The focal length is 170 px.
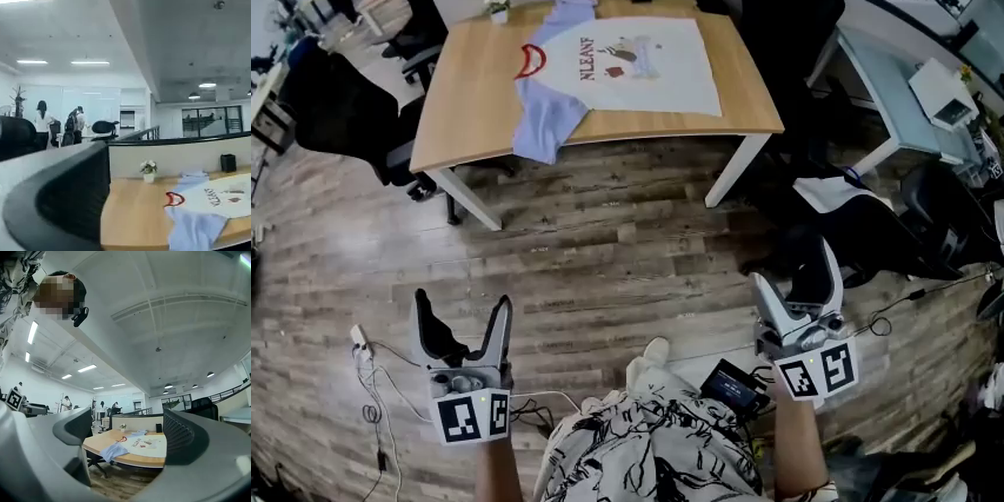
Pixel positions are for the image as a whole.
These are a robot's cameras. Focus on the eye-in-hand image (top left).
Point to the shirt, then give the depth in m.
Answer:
[228, 197], 0.781 m

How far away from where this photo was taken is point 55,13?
3931mm

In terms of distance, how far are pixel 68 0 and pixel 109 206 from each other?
411.9 cm

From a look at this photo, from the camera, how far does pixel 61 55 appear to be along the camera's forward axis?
6019 millimetres

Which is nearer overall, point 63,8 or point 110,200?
point 110,200

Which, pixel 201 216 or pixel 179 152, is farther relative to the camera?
pixel 179 152

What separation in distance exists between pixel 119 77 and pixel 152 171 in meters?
5.22

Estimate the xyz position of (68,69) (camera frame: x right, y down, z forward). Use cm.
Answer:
(-213.8, -185.3, 639.4)

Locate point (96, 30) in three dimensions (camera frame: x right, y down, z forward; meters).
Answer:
(-0.993, -2.564, 4.626)

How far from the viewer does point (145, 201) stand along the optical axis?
3.101ft

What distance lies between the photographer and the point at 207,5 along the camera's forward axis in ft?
8.64

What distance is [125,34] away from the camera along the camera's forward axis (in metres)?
1.90

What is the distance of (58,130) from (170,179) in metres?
5.67

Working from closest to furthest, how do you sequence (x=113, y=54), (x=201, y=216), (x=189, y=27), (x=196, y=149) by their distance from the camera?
(x=201, y=216)
(x=196, y=149)
(x=189, y=27)
(x=113, y=54)

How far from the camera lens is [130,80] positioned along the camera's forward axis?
236.40 inches

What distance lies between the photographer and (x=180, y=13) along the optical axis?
3067mm

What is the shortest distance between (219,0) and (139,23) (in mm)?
1396

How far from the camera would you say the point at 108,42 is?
17.439 ft
